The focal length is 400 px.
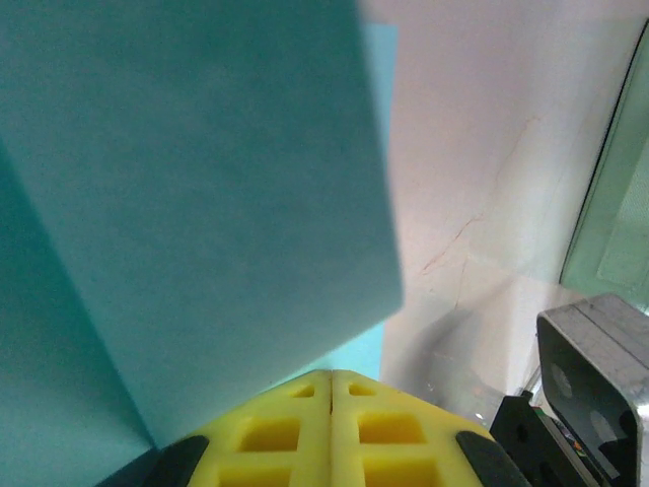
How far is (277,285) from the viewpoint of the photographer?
2.88 inches

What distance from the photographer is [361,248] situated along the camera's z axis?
0.09m

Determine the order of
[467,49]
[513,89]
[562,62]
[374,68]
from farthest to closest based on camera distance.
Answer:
1. [562,62]
2. [513,89]
3. [467,49]
4. [374,68]

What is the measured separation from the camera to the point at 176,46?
46mm

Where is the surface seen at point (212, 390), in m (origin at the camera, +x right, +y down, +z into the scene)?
(-0.020, 0.026, 0.069)

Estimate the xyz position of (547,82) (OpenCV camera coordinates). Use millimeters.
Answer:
(93, -67, 166)

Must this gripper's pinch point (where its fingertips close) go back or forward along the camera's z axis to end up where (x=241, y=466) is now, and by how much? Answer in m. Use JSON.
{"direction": "back", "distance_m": 0.035}

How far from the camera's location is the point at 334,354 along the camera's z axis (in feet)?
0.32

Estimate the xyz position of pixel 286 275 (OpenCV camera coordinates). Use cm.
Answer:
(-0.7, 0.6, 7.4)

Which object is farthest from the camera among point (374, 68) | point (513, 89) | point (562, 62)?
point (562, 62)

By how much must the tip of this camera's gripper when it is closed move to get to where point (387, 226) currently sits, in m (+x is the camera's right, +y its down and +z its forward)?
(0.014, -0.039, 0.005)

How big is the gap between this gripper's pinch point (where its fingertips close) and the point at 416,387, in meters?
0.07

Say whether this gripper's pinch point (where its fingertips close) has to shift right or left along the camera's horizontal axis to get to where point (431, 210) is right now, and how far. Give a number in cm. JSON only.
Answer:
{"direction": "right", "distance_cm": 2.9}

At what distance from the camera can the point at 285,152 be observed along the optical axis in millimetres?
65

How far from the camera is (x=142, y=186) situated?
0.158 ft

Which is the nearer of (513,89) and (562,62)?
(513,89)

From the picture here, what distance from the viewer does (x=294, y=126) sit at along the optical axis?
0.06m

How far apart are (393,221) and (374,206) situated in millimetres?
11

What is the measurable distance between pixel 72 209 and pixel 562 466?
0.551 ft

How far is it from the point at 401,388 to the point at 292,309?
0.08 metres

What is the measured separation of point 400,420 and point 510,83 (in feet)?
0.38

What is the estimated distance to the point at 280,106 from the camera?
61mm

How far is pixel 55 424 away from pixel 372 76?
0.244ft

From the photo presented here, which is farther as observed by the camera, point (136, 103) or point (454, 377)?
point (454, 377)

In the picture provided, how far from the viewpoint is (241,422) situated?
2.70 inches

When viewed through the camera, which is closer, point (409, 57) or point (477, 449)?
point (477, 449)

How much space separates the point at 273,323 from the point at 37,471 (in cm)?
3.9
